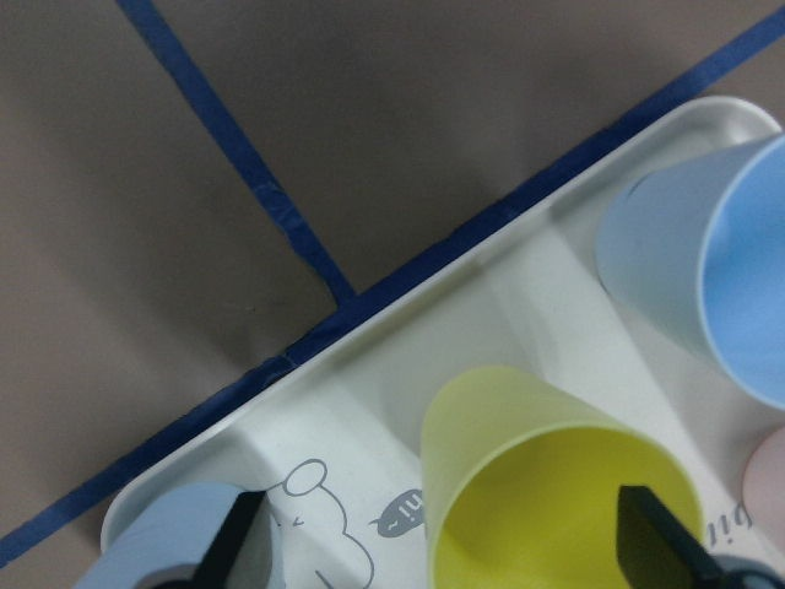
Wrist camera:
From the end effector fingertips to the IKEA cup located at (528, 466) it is 7.7 centimetres.
